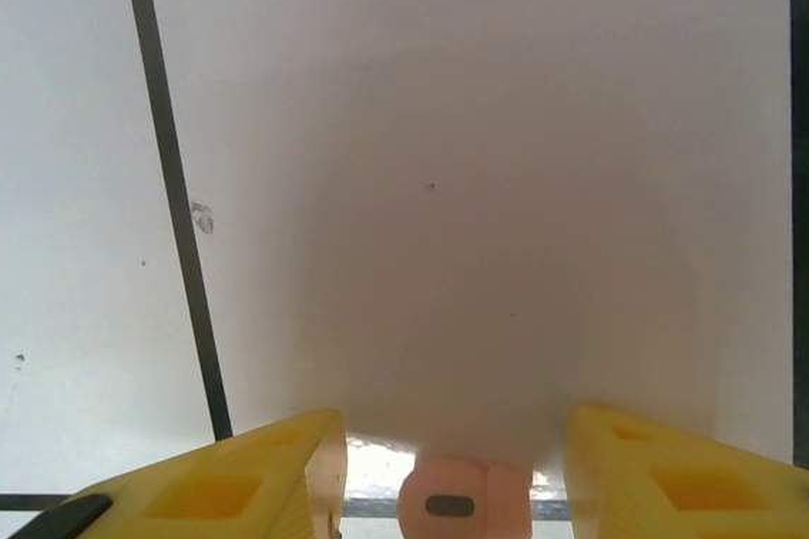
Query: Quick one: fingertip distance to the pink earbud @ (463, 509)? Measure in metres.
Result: The separation between the fingertips and the pink earbud @ (463, 509) measures 0.011 metres.
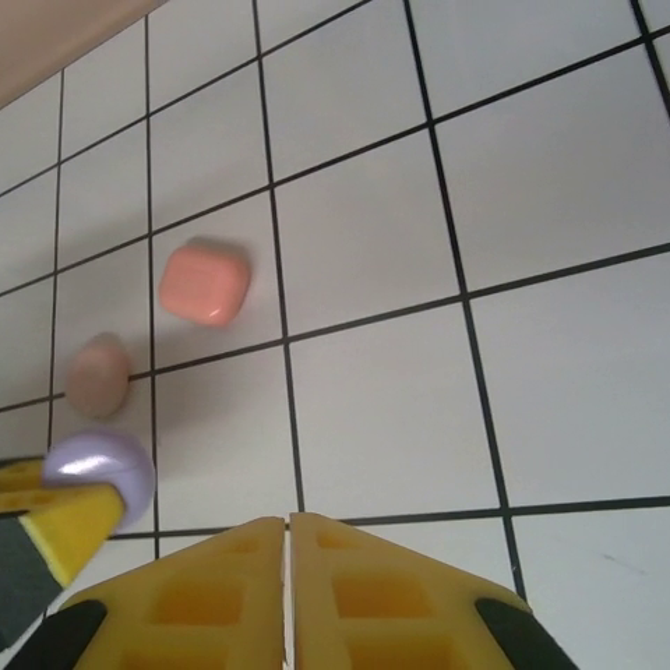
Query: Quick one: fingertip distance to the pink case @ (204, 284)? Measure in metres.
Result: The separation between the fingertips and the pink case @ (204, 284) measures 0.246 metres.
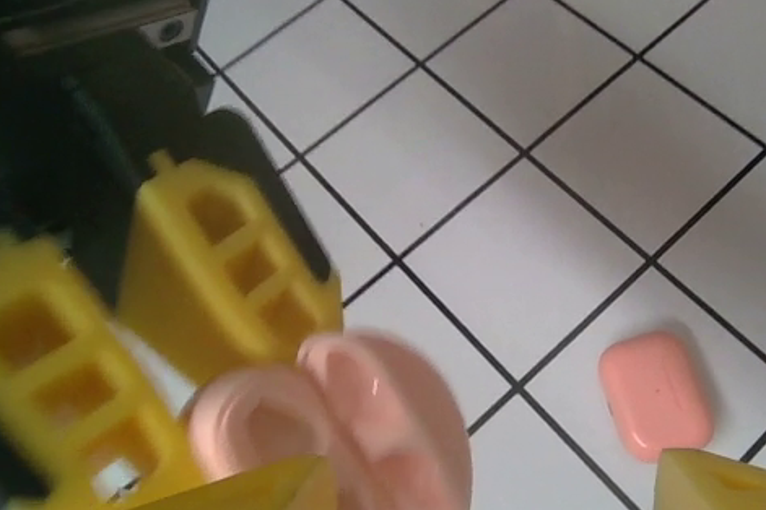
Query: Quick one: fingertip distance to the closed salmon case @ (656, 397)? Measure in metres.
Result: The separation between the fingertips and the closed salmon case @ (656, 397) measures 0.225 metres.
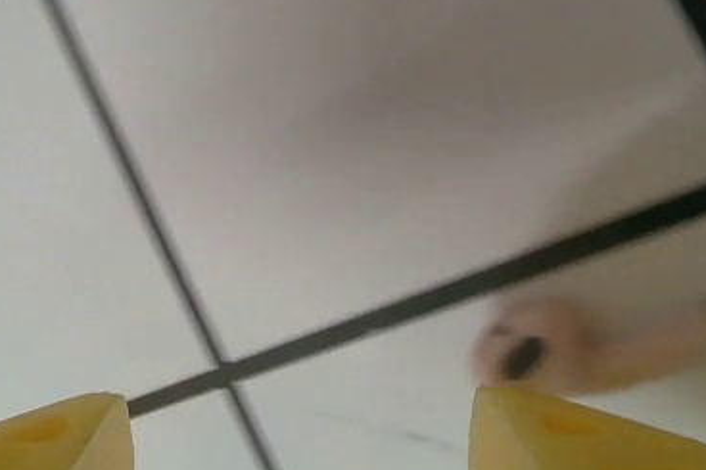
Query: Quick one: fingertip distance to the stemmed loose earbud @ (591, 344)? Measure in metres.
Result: The separation between the fingertips and the stemmed loose earbud @ (591, 344) measures 0.042 metres.
